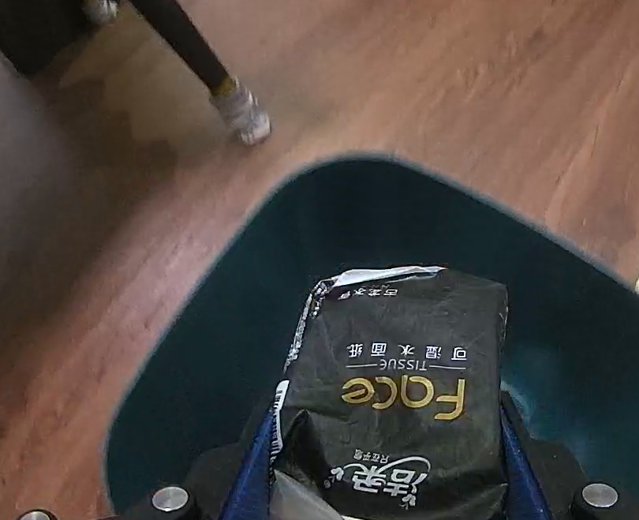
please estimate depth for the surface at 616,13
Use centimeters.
~62.1 centimeters.
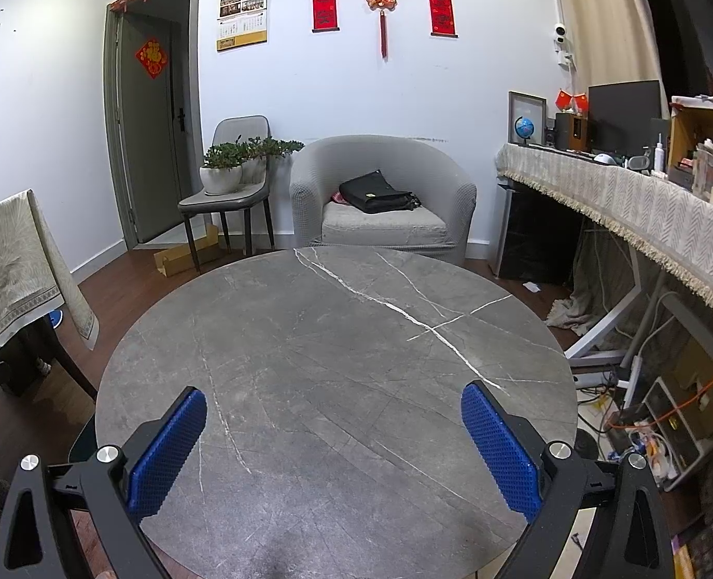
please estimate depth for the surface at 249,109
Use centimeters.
~153.7 centimeters.
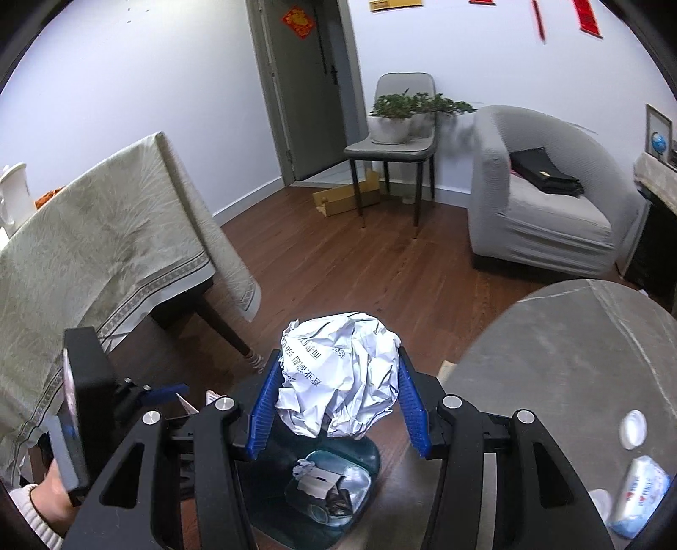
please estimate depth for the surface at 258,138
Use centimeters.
~177.9 centimeters.
